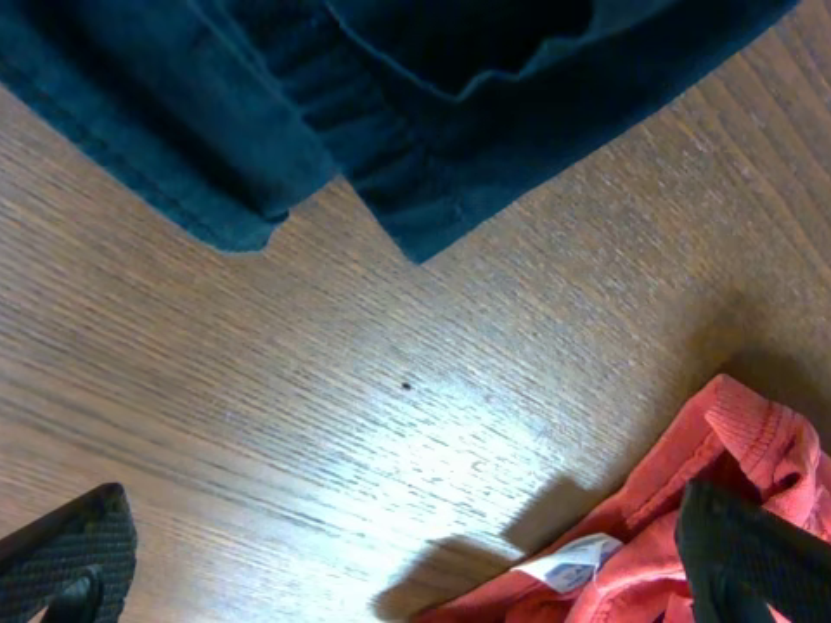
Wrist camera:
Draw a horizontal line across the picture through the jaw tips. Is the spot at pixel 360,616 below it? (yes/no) yes
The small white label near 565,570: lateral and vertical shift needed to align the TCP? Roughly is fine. right: 57 mm / down: 102 mm
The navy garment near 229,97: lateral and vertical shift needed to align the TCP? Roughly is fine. left: 28 mm / up: 64 mm
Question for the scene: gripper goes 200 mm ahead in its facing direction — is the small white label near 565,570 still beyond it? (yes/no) no
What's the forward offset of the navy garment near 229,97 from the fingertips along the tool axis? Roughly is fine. 25 mm
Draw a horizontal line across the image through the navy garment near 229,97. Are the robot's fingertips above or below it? below
